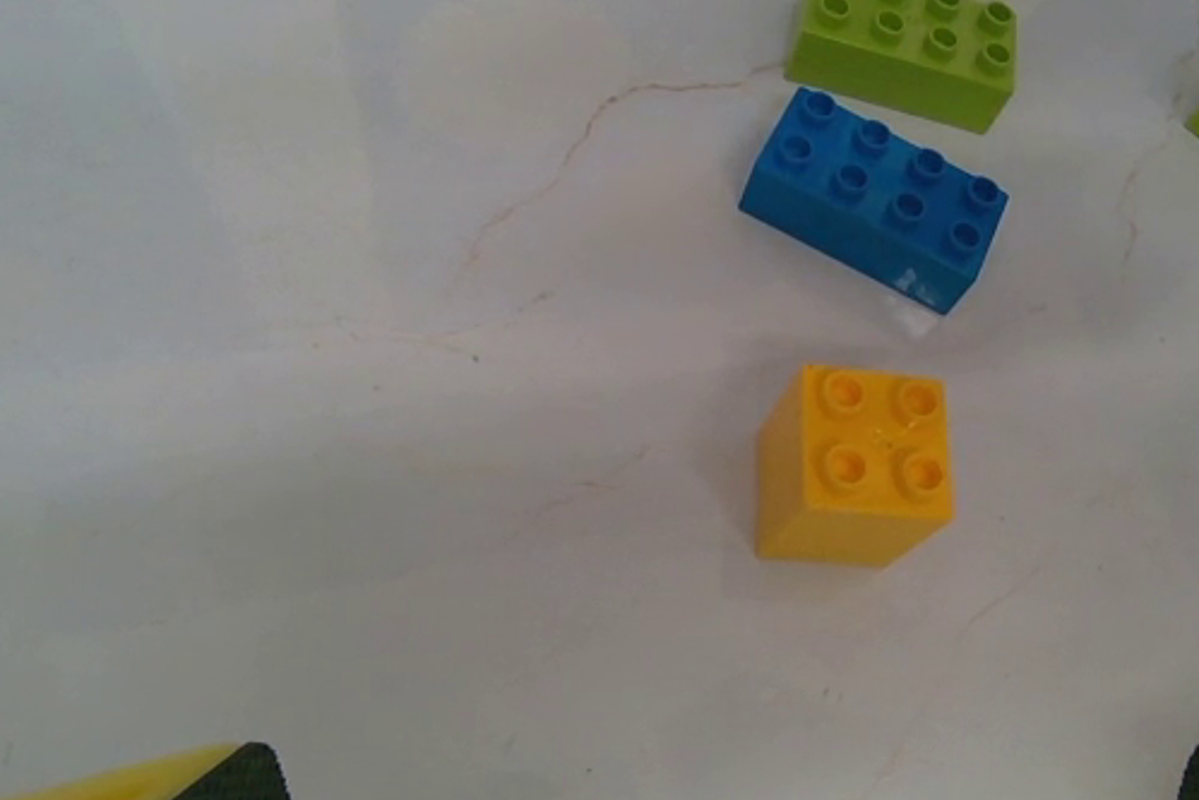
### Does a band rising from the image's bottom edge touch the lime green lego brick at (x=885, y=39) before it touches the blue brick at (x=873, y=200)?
No.

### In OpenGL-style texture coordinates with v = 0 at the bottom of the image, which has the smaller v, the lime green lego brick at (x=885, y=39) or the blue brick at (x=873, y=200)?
The blue brick.

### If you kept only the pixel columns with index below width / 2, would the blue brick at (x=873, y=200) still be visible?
No.

